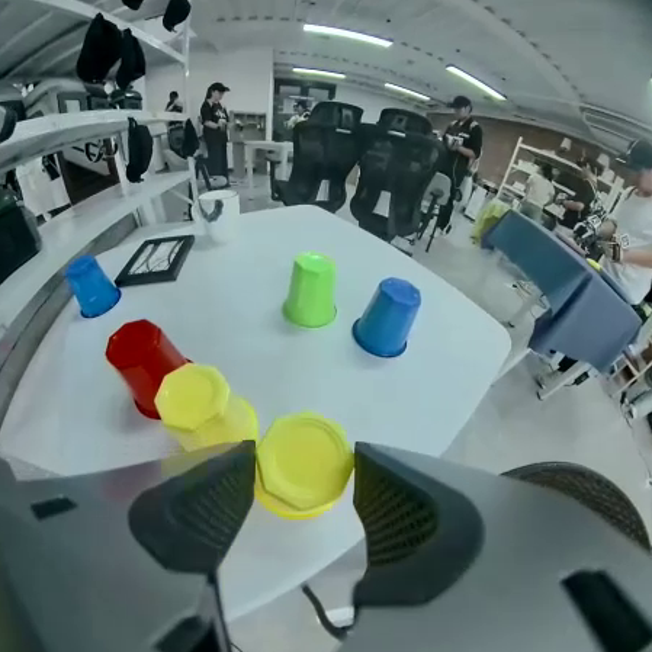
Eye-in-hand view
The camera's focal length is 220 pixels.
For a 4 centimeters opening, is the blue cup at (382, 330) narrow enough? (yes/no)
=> no
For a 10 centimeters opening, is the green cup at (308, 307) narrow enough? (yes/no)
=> yes
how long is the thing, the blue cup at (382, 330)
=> 8.8 centimeters
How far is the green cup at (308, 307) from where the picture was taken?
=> 26.0 centimeters
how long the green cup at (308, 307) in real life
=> 9.0 centimeters
